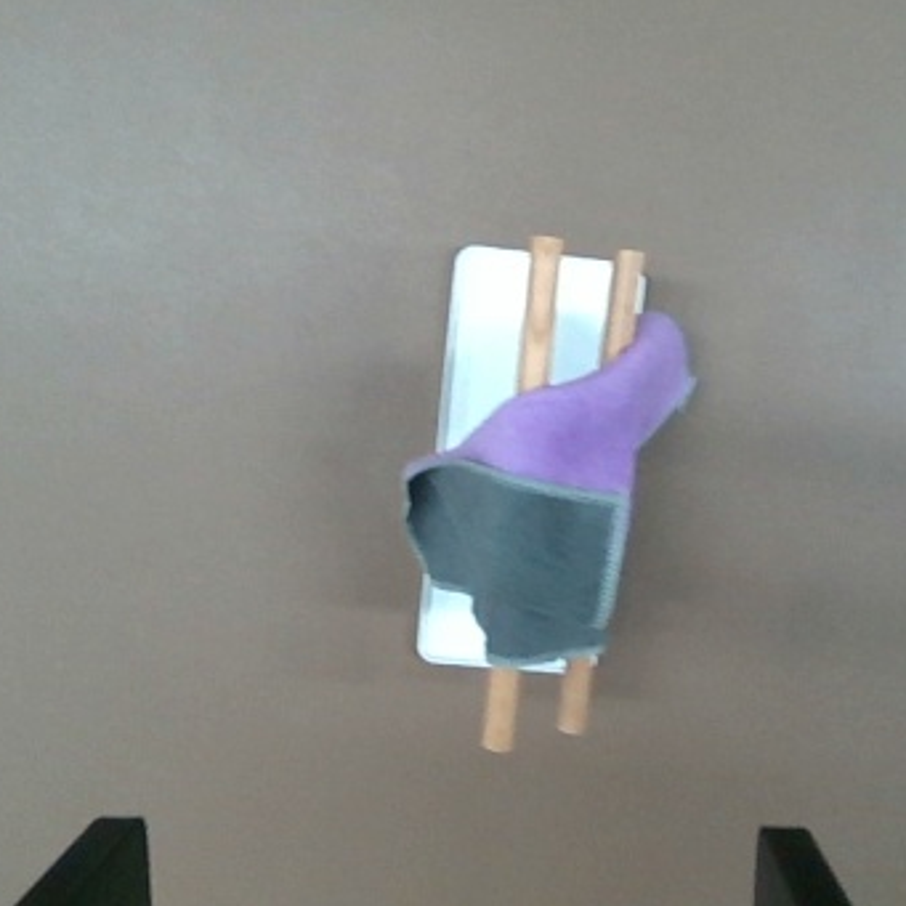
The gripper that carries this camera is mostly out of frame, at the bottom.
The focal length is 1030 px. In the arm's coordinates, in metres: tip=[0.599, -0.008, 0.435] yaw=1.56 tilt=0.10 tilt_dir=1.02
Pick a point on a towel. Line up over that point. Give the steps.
Towel: at (551, 487)
Where the gripper would land: (440, 519)
Offset right in the picture ~ 0.050 m
Offset up in the picture ~ 0.024 m
Picture right, in the arm's axes = (cos(yaw), sin(yaw)) = (cos(1.56), sin(1.56)) = (0.011, 1.000)
Picture up, in the arm's axes = (-sin(yaw), cos(yaw)) = (-1.000, 0.011)
Move = offset right * picture right + offset up * picture up = 0.050 * (0.011, 1.000) + 0.024 * (-1.000, 0.011) = (-0.023, 0.050) m
Target = tip + move = (0.599, -0.008) + (-0.023, 0.050) = (0.576, 0.042) m
Length of the move = sqrt((-0.023)**2 + 0.050**2) = 0.055 m
Already lined up (within 0.02 m)? 0.055 >= 0.02, so no
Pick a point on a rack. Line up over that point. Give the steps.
Rack: at (466, 309)
Where the gripper would land: (440, 519)
Offset right in the picture ~ 0.019 m
Offset up in the picture ~ 0.108 m
Picture right, in the arm's axes = (cos(yaw), sin(yaw)) = (cos(1.56), sin(1.56)) = (0.011, 1.000)
Picture up, in the arm's axes = (-sin(yaw), cos(yaw)) = (-1.000, 0.011)
Move = offset right * picture right + offset up * picture up = 0.019 * (0.011, 1.000) + 0.108 * (-1.000, 0.011) = (-0.108, 0.020) m
Target = tip + move = (0.599, -0.008) + (-0.108, 0.020) = (0.491, 0.012) m
Length of the move = sqrt((-0.108)**2 + 0.020**2) = 0.110 m
Already lined up (within 0.02 m)? 0.110 >= 0.02, so no
